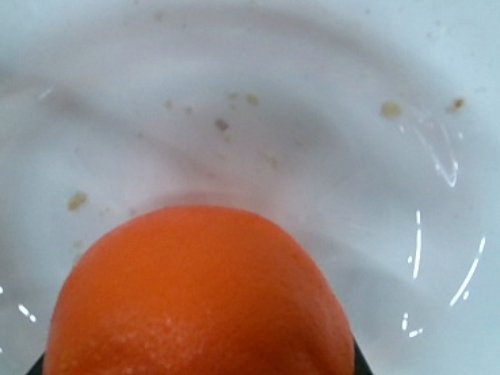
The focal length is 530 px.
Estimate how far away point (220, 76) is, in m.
0.145
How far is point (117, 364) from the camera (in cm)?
10.4
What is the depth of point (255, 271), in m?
0.116
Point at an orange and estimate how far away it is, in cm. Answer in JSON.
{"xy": [197, 339], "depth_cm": 10.5}
